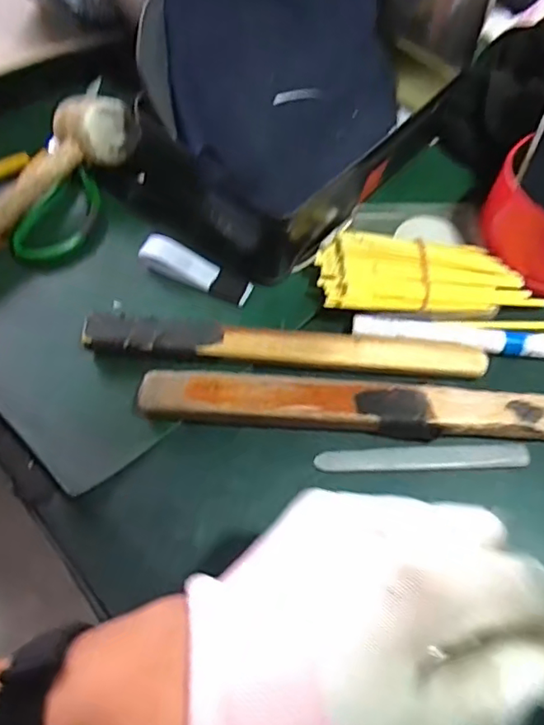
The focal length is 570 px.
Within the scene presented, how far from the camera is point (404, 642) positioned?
181 mm

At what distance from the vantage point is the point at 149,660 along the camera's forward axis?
0.652 ft

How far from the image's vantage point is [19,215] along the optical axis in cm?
40.8

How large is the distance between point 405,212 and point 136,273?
0.702 ft

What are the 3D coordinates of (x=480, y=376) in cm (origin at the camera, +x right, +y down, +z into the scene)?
(13.5, 0.9, 36.9)

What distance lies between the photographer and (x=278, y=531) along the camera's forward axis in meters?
0.23

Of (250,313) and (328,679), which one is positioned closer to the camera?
(328,679)

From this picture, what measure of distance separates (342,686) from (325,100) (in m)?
0.38

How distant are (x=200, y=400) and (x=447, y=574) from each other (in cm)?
18.9

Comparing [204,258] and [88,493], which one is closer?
[88,493]

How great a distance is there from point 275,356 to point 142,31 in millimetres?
232

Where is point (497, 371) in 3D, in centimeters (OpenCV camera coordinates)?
(15.1, 0.6, 37.8)

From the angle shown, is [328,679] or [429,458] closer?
[328,679]

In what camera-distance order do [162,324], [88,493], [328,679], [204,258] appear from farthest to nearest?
[204,258] → [162,324] → [88,493] → [328,679]

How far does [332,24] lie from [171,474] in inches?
13.80

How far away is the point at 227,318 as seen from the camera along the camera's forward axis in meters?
0.38

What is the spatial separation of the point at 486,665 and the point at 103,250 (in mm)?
357

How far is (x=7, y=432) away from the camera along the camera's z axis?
354 millimetres

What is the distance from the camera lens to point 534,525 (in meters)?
0.33

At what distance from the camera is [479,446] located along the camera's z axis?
1.165 ft

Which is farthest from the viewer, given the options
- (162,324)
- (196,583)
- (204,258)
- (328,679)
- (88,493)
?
(204,258)

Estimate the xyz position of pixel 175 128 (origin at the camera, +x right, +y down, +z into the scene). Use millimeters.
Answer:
(-62, -151, 365)

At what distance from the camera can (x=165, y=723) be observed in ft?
0.62
